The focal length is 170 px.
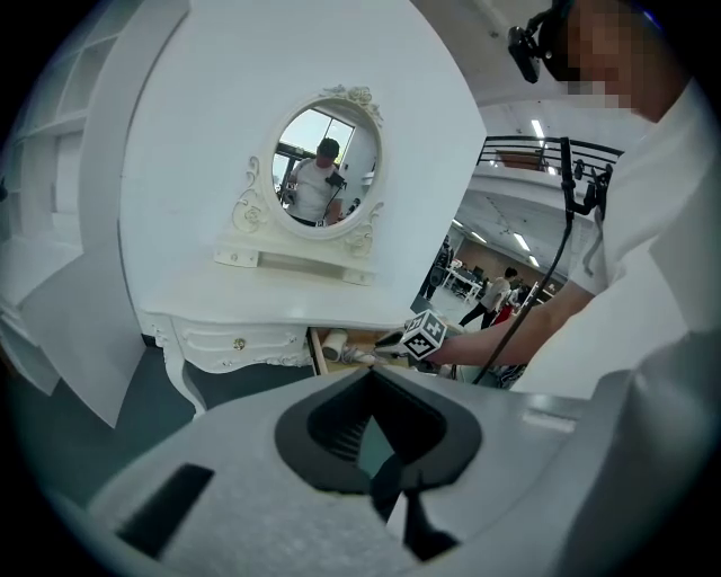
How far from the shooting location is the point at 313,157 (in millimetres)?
613

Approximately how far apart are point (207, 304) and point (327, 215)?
0.608m

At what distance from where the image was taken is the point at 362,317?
61.1 centimetres

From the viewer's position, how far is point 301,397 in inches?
2.75

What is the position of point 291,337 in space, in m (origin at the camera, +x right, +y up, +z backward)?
(-0.234, -0.165, -0.509)

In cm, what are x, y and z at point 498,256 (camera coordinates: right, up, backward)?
(387.0, 86.1, -415.1)

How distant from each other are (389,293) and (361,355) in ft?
1.382

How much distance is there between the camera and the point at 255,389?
86.5 cm

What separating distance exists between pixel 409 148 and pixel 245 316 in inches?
39.74

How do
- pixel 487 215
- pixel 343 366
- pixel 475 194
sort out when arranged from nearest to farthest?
pixel 343 366 → pixel 475 194 → pixel 487 215

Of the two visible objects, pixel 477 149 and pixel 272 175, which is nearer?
pixel 272 175

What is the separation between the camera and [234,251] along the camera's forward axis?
1.786 feet

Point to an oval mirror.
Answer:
(327,169)

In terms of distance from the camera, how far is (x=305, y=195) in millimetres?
682

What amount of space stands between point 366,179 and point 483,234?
477.8 centimetres

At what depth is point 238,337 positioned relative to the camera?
407 millimetres

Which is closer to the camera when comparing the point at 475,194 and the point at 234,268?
the point at 234,268

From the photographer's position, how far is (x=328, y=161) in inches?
25.54
